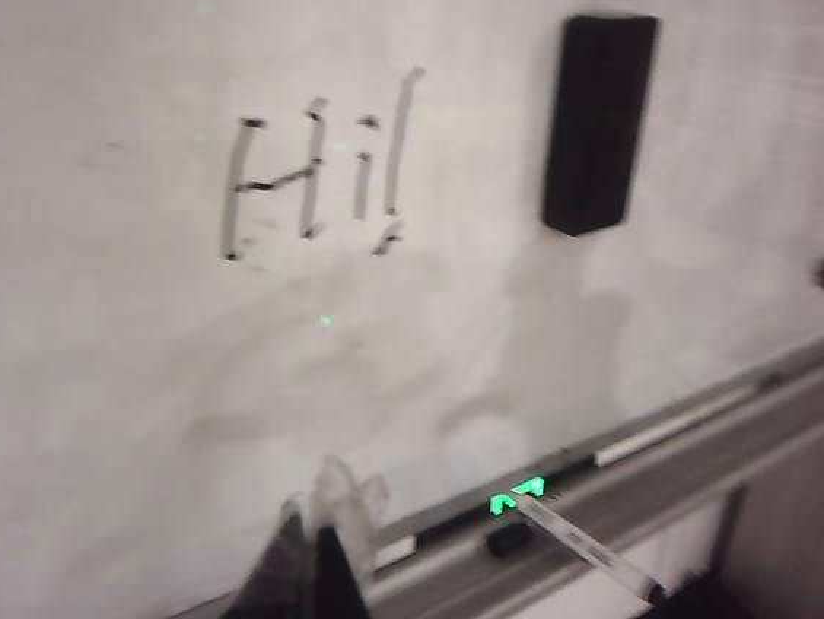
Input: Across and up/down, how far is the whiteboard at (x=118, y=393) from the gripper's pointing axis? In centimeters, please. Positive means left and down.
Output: 11.0, 12.2
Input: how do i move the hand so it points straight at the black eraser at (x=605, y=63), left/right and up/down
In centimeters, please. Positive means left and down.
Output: -13.5, -0.2
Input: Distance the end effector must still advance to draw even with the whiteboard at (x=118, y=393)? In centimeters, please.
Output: 17.8
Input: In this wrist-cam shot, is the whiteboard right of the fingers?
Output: No
